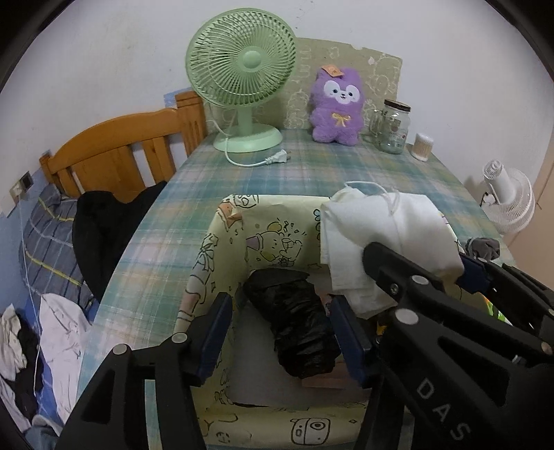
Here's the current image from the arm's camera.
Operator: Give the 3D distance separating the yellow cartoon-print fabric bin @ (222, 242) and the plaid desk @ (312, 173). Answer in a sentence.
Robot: The distance from the yellow cartoon-print fabric bin @ (222, 242) to the plaid desk @ (312, 173) is 11.1 inches.
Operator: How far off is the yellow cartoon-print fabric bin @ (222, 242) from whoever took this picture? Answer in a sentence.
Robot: By my estimate, the yellow cartoon-print fabric bin @ (222, 242) is 5.6 inches from the camera.
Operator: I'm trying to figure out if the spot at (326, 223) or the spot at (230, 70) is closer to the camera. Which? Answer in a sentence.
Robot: When the spot at (326, 223) and the spot at (230, 70) are compared by distance to the camera, the closer is the spot at (326, 223).
